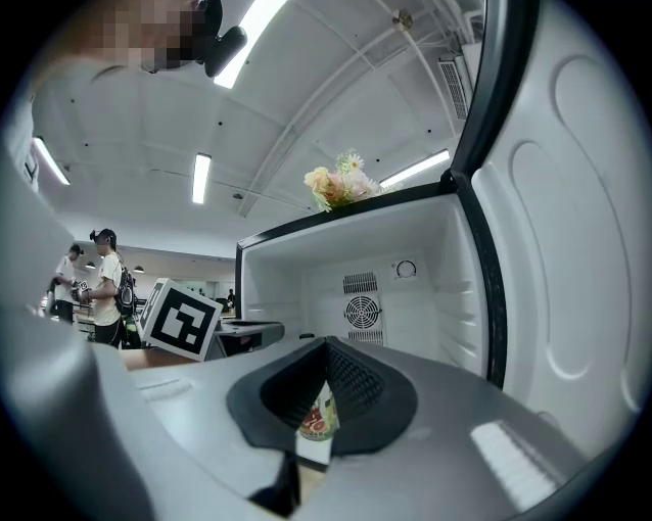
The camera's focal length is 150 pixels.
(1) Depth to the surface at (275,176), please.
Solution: 2.85 m.
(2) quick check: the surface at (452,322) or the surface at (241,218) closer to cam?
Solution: The surface at (452,322).
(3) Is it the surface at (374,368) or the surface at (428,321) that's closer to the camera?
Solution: The surface at (374,368).
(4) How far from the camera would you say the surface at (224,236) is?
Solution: 3.66 m.
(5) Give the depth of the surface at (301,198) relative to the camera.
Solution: 3.71 m.
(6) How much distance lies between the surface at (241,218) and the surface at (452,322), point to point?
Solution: 4.73 m.
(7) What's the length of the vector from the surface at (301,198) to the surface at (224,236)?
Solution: 2.30 m.
